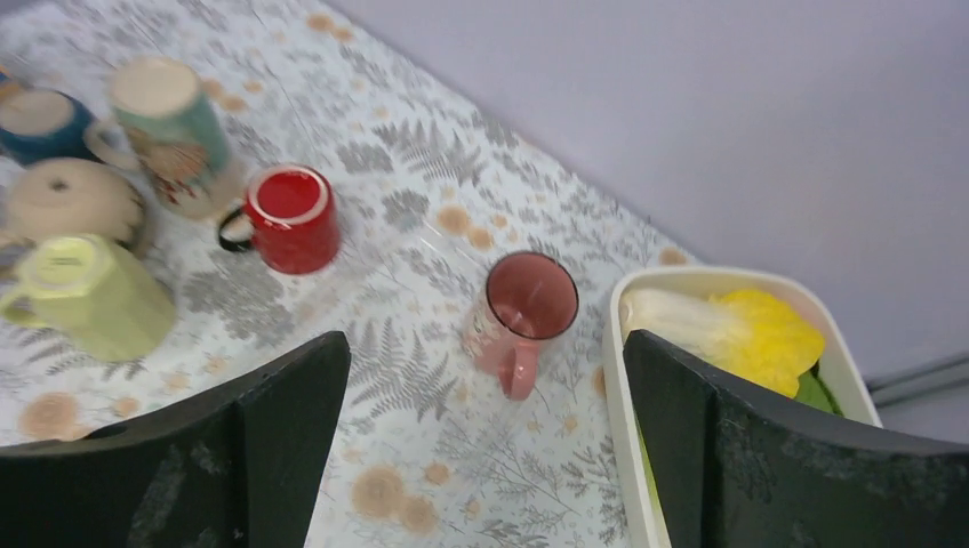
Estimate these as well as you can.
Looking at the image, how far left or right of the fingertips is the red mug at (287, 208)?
Left 19.1 cm.
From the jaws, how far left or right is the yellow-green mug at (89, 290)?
Left 30.4 cm.
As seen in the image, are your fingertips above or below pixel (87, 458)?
Above.
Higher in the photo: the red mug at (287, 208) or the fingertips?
The red mug at (287, 208).
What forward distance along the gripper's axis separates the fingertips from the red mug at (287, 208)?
27.1 cm.
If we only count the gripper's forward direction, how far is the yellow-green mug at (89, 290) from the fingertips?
15.0 cm.
